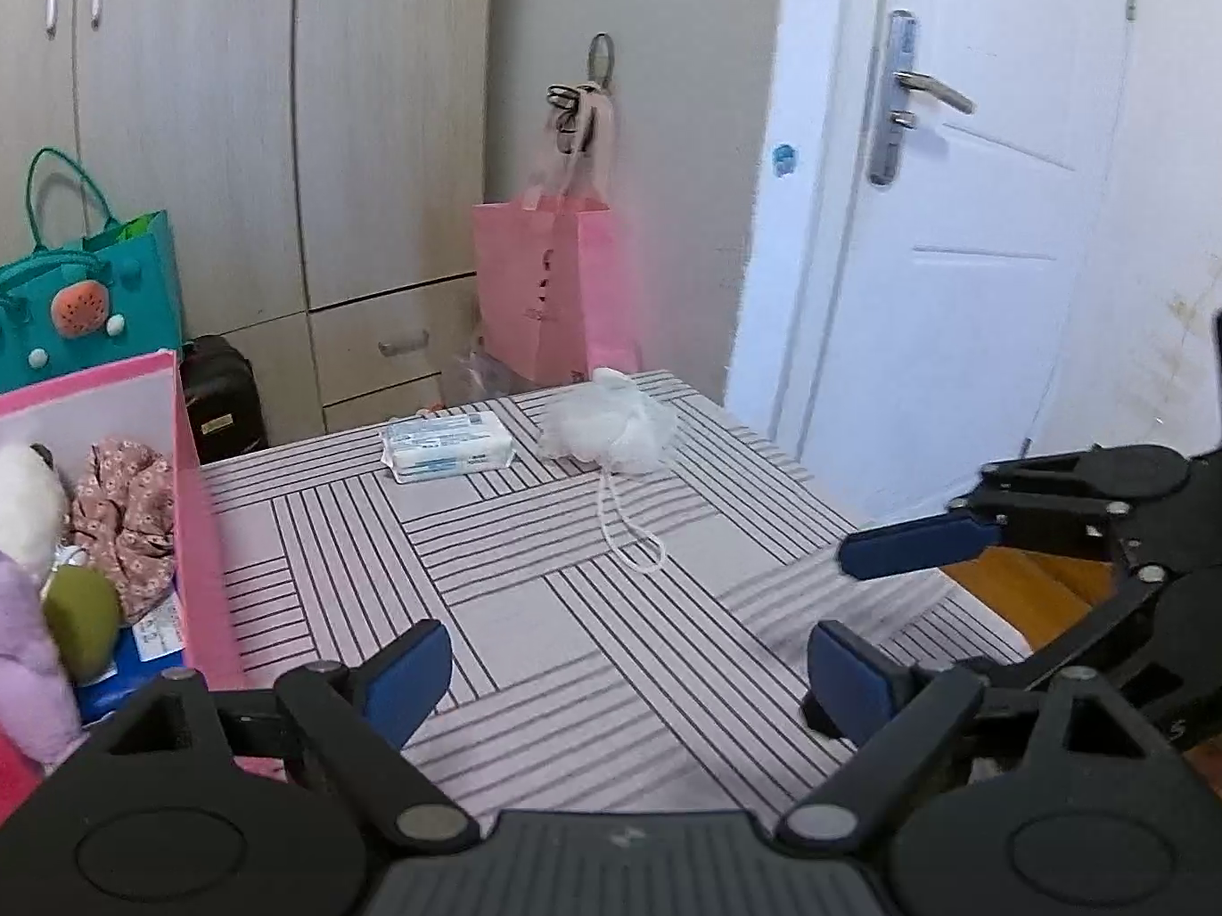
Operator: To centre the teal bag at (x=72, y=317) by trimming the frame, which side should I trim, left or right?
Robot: right
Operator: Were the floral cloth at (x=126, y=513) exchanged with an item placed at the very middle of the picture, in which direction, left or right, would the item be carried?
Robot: left
